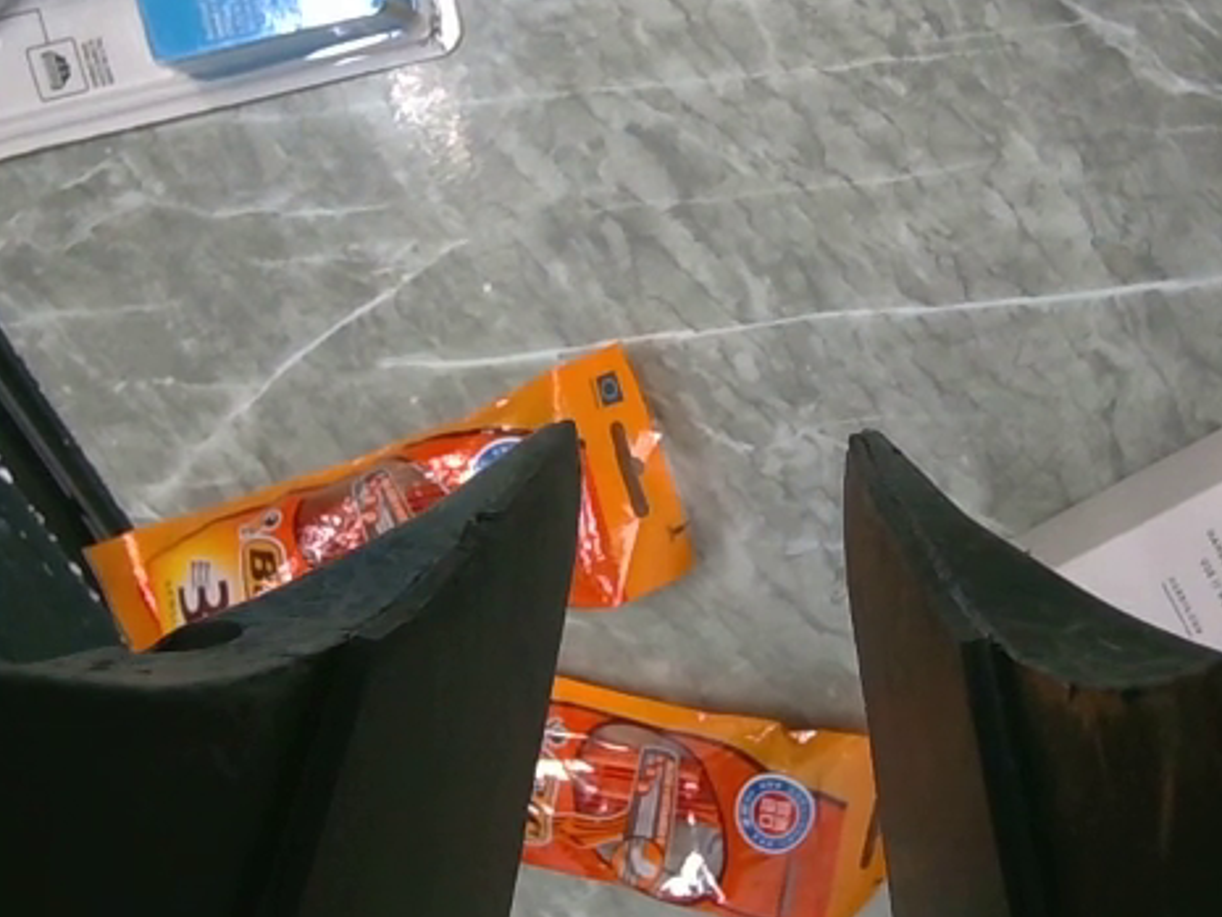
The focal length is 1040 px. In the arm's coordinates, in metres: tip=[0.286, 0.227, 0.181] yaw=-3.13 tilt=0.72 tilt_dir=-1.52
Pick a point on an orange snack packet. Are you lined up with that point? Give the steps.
Orange snack packet: at (726, 815)
Spot straight below the gripper: (752, 295)
Error right in the picture: about -0.007 m
Error up in the picture: about -0.164 m
Picture right, in the arm's axes = (cos(yaw), sin(yaw)) = (cos(-3.13), sin(-3.13)) = (-1.000, -0.012)
Picture up, in the arm's axes = (-sin(yaw), cos(yaw)) = (0.012, -1.000)
Move = error right * picture right + error up * picture up = -0.007 * (-1.000, -0.012) + (-0.164) * (0.012, -1.000) = (0.005, 0.164) m
New position = tip + move = (0.286, 0.227) + (0.005, 0.164) = (0.291, 0.391) m
Length of the move = sqrt(0.005^2 + 0.164^2) = 0.164 m
Lined up (within 0.02 m)? 0.164 >= 0.02, so no
